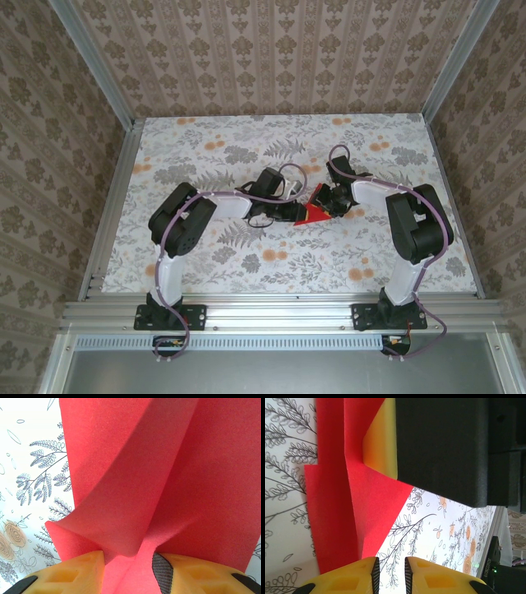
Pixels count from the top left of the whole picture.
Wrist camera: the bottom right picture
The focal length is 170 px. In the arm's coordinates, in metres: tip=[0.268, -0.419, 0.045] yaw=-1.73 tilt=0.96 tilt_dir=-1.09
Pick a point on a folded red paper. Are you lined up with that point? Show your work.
Folded red paper: pixel (357, 510)
Where the gripper would land if it went straight down: (362, 556)
Error right in the picture ≈ -0.006 m
Error up in the picture ≈ 0.030 m
Picture right, in the arm's axes = (cos(yaw), sin(yaw)) = (cos(-1.73), sin(-1.73)) = (-0.159, -0.987)
Picture up, in the arm's axes = (-sin(yaw), cos(yaw)) = (0.987, -0.159)
Move = error right × picture right + error up × picture up = -0.006 × (-0.159, -0.987) + 0.030 × (0.987, -0.159) = (0.031, 0.001) m
Target = tip + move = (0.268, -0.419) + (0.031, 0.001) = (0.299, -0.418) m
Length of the move = √(0.031² + 0.001²) = 0.031 m
Lined up (within 0.02 m)? 0.031 ≥ 0.02, so no
